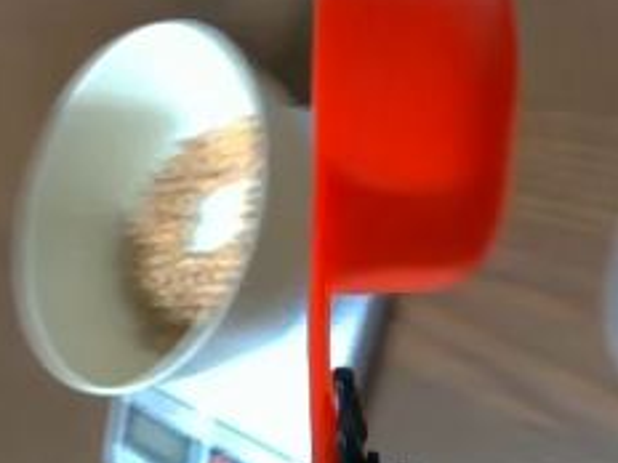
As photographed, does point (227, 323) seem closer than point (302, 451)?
Yes

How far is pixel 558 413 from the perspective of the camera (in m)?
0.34

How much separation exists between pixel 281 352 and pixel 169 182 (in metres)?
0.11

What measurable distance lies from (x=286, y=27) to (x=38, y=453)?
1.047 ft

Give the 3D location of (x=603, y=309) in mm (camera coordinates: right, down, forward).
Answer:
(114, 31, 334)

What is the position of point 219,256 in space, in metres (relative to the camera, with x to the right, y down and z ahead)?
(-0.043, 0.012, 0.416)

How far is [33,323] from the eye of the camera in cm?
41.0

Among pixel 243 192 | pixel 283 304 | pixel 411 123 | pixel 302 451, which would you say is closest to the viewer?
pixel 411 123

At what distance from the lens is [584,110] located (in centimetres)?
35.5

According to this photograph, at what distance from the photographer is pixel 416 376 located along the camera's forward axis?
384 mm

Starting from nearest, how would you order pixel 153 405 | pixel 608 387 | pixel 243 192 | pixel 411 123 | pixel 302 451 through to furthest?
pixel 411 123
pixel 608 387
pixel 302 451
pixel 243 192
pixel 153 405

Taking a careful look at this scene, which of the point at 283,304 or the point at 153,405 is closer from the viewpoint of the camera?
the point at 283,304

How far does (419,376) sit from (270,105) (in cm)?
13.6

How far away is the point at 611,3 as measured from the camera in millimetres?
357

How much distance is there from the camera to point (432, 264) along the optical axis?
0.385 feet

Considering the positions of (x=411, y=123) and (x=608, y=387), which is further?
(x=608, y=387)

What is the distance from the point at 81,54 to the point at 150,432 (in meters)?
0.29

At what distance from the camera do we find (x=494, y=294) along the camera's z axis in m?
0.37

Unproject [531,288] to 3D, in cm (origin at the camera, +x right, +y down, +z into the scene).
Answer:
(9.2, 2.4, 35.6)

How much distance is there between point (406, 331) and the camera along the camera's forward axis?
15.46 inches

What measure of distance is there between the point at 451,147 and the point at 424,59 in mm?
12

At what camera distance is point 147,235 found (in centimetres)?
45.1

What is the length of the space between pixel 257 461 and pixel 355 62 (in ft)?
1.08
